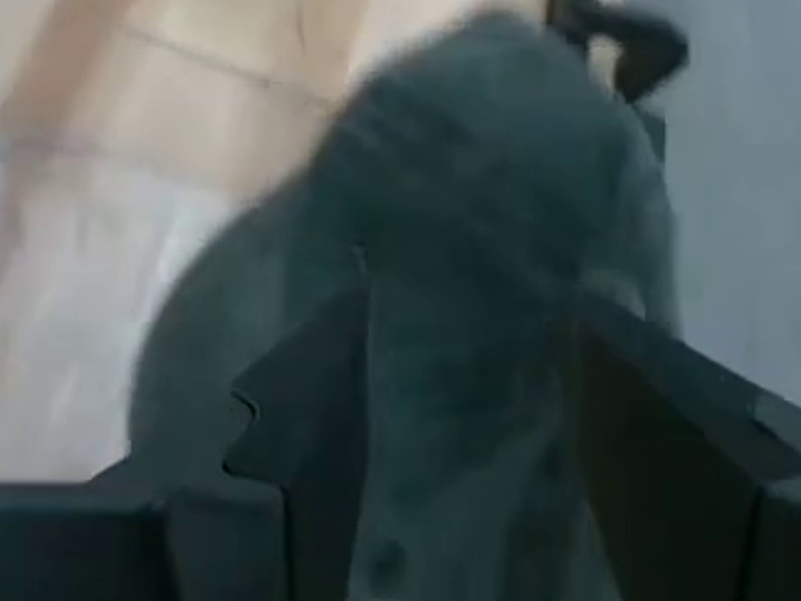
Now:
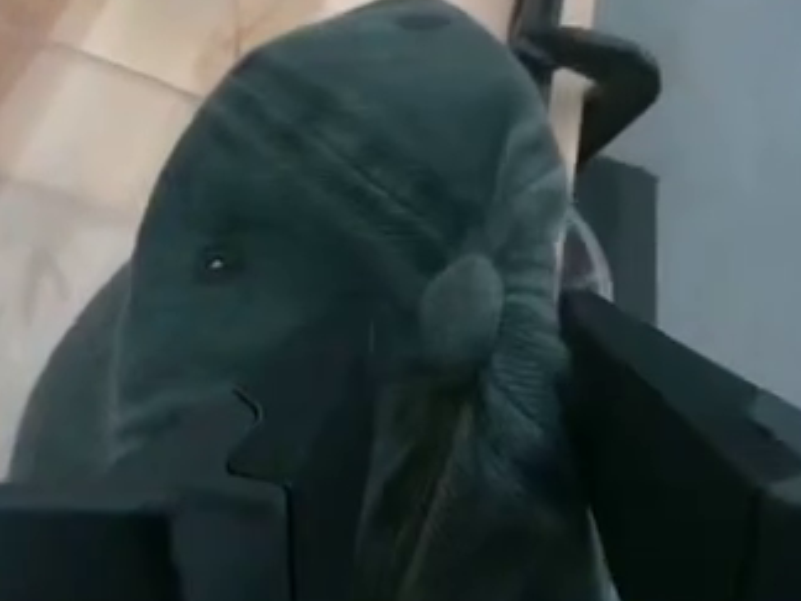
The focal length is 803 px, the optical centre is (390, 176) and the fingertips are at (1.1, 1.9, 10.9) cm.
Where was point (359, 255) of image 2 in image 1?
[484, 258]
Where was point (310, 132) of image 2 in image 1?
[443, 152]
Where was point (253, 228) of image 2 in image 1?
[389, 229]
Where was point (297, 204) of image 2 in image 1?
[437, 213]
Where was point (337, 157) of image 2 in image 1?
[470, 175]
